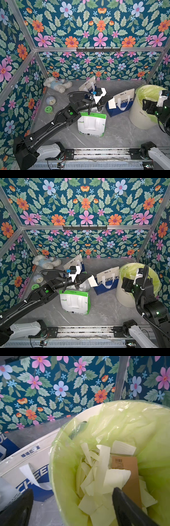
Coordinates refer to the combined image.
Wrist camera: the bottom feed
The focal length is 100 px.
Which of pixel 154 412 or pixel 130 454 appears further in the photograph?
pixel 130 454

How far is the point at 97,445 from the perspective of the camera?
0.967 ft

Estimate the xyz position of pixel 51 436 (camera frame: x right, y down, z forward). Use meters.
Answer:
(-0.090, -0.012, 0.244)

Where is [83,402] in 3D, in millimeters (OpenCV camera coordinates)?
(-16, -232, 614)

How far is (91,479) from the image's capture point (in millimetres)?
288

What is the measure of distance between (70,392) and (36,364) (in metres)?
0.205

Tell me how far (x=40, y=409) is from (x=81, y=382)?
30.2 cm

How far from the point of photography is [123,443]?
296 millimetres

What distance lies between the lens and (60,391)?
1.735 feet

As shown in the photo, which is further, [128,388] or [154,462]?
[128,388]

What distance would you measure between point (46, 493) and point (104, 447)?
0.271 meters

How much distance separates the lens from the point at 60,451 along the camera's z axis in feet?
0.622

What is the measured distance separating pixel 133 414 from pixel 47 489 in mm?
316

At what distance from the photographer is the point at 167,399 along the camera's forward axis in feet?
1.216

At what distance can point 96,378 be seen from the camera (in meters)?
0.525

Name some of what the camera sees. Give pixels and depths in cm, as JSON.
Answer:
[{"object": "yellow-green liner", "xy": [150, 432], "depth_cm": 23.7}, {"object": "brown card", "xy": [127, 467], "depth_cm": 31.8}]

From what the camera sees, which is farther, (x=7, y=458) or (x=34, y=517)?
(x=34, y=517)

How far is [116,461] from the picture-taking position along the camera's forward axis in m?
0.334
